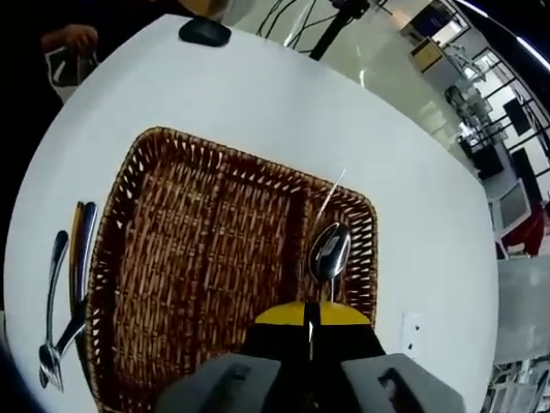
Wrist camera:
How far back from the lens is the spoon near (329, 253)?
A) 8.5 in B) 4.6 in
A) 8.5 in

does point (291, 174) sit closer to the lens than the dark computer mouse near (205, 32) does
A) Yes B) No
A) Yes

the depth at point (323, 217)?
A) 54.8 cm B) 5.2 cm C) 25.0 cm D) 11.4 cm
C) 25.0 cm

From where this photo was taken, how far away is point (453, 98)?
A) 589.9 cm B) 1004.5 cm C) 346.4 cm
C) 346.4 cm

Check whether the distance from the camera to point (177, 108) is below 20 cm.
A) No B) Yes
A) No

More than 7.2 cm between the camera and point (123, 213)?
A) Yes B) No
A) Yes

